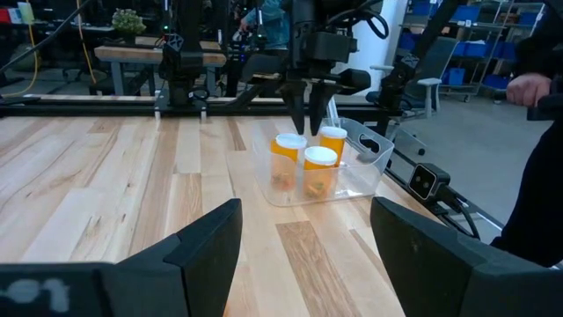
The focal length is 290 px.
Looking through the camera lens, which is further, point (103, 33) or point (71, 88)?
point (103, 33)

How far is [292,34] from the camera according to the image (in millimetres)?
416

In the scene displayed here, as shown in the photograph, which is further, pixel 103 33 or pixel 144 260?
pixel 103 33

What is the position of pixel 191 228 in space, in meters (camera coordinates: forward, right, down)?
(0.079, -0.026, 0.019)

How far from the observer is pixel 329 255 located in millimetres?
325

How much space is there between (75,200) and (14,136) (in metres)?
0.289

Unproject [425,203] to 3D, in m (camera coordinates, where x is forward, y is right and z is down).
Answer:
(0.427, 0.213, 0.064)

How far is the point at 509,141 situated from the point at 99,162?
12.768ft

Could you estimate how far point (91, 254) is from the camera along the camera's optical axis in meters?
0.294

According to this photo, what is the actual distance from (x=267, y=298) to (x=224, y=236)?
213 millimetres

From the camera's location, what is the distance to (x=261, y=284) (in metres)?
0.281

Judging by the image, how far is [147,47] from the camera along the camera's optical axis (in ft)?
6.035

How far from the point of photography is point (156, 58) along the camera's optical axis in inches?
69.83

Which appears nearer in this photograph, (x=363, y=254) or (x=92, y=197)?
(x=363, y=254)

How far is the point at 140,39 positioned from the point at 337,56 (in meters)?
2.369

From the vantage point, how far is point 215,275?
0.077 m

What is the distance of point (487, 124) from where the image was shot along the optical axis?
3.662 m
